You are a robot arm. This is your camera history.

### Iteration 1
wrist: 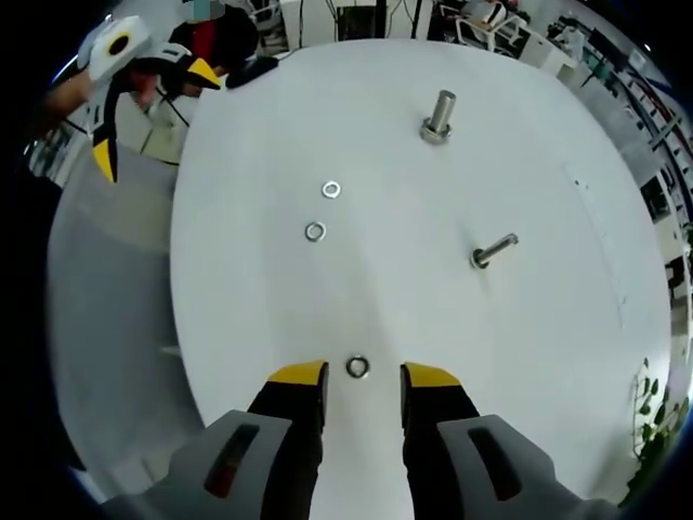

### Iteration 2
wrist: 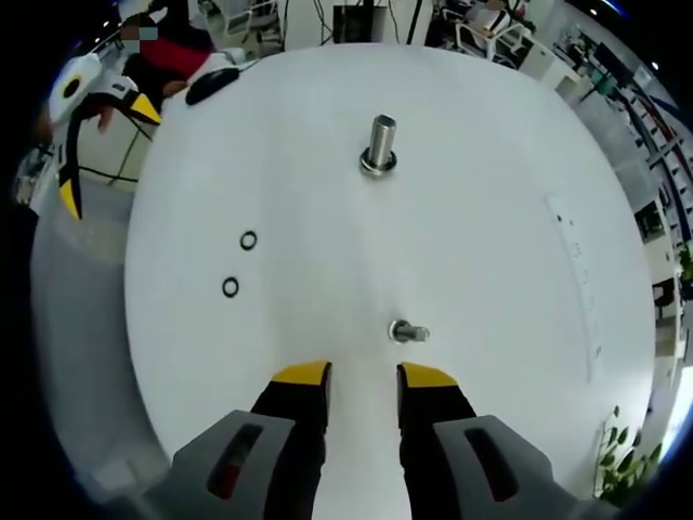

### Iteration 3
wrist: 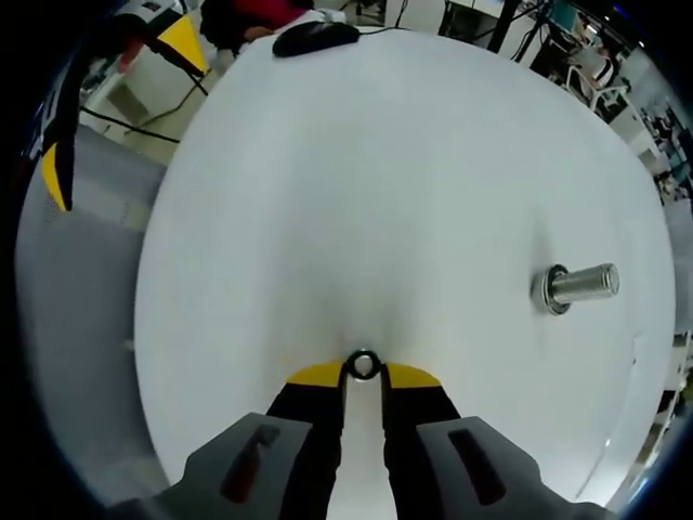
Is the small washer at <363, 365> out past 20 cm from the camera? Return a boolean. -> false
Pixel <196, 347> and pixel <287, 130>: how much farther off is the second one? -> approximately 3.0 cm
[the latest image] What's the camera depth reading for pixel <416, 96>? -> approximately 16.0 cm
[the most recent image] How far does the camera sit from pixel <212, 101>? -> approximately 16.9 cm
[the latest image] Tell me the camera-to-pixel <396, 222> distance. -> approximately 13.6 cm
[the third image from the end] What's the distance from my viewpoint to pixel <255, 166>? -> approximately 22.5 cm
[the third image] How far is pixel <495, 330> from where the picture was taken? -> approximately 12.2 cm
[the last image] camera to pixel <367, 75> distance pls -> approximately 16.7 cm
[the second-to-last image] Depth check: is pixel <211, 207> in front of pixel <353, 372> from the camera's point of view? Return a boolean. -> false
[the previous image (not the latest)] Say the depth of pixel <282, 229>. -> approximately 20.1 cm
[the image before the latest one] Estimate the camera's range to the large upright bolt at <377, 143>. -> approximately 17.7 cm
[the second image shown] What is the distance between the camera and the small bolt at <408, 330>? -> approximately 16.5 cm
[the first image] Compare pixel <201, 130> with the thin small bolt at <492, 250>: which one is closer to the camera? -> the thin small bolt at <492, 250>
